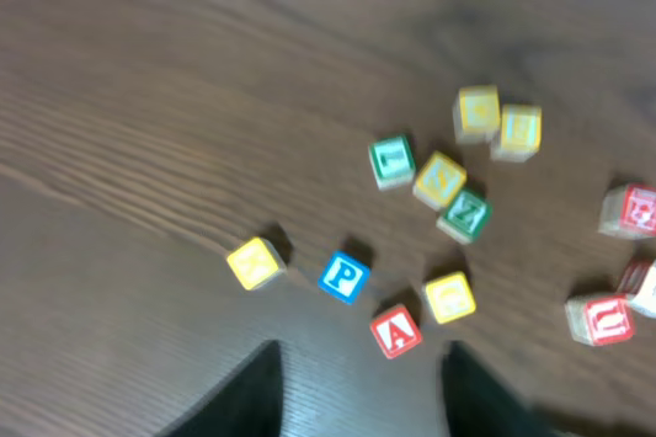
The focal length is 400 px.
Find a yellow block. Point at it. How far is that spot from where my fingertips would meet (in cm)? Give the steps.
Where the fingertips would meet: pixel (355, 363), depth ≈ 9.5 cm
Yellow block: pixel (448, 293), depth ≈ 29.9 cm
Ahead = object depth − fingertip depth = 29.9 − 9.5 = 20.4 cm
Right of the fingertips ≈ 6.7 cm
Down from the fingertips ≈ 2.0 cm
Distance = √(ahead² + right² + down²) = √(20.4² + 6.7² + 2.0²) = 21.6 cm
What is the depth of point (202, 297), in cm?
33.6
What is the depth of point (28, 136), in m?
0.362
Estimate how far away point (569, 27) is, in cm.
35.4
